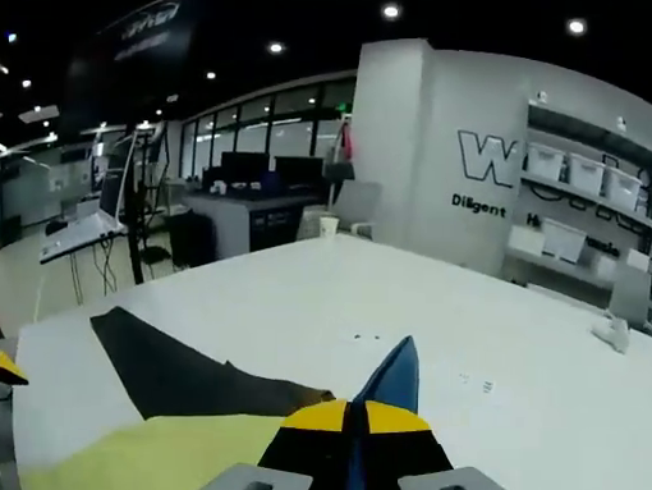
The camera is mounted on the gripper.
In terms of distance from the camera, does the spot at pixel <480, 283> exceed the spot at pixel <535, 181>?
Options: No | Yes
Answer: No
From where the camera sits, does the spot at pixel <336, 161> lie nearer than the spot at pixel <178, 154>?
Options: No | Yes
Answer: Yes
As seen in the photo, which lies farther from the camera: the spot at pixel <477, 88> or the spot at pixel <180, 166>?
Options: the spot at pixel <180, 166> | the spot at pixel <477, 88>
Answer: the spot at pixel <180, 166>
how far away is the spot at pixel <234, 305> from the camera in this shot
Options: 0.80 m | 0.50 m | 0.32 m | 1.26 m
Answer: 0.50 m
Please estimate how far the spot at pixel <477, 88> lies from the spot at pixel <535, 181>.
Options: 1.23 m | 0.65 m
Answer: 1.23 m
